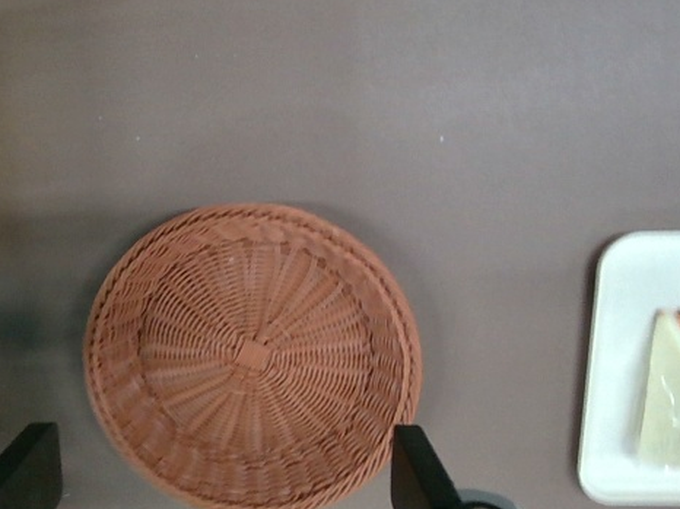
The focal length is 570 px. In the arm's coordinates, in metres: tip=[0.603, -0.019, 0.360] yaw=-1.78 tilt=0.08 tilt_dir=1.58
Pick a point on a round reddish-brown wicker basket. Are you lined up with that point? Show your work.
Round reddish-brown wicker basket: pixel (254, 349)
Spot straight below the gripper: (285, 241)
Gap right in the picture ≈ -0.030 m
Gap up in the picture ≈ -0.104 m
Picture right, in the arm's axes = (cos(yaw), sin(yaw)) = (cos(-1.78), sin(-1.78)) = (-0.208, -0.978)
Picture up, in the arm's axes = (-sin(yaw), cos(yaw)) = (0.978, -0.208)
Move = gap right × picture right + gap up × picture up = -0.030 × (-0.208, -0.978) + (-0.104) × (0.978, -0.208) = (-0.095, 0.051) m
Target = tip + move = (0.603, -0.019) + (-0.095, 0.051) = (0.508, 0.032) m
Length of the move = √((-0.095)² + 0.051²) = 0.108 m
Lined up (within 0.02 m)? 0.108 ≥ 0.02, so no
